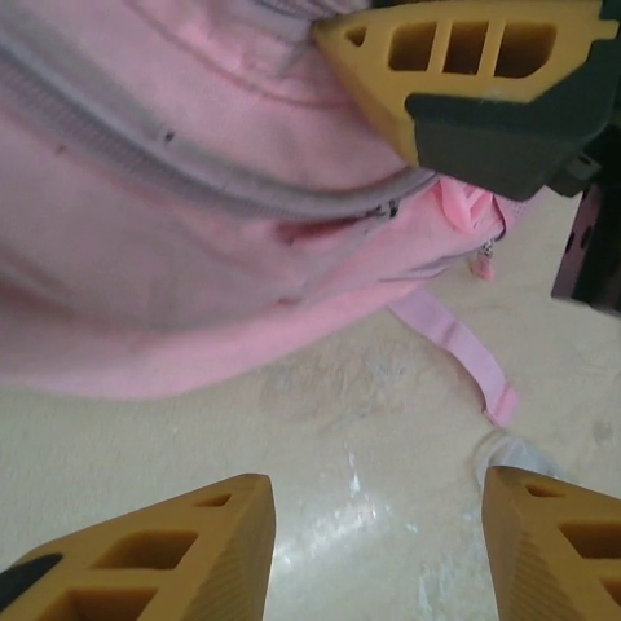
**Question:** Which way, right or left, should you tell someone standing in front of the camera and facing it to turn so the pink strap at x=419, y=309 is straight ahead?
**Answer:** left

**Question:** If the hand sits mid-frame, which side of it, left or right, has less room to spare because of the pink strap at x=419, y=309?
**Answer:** right

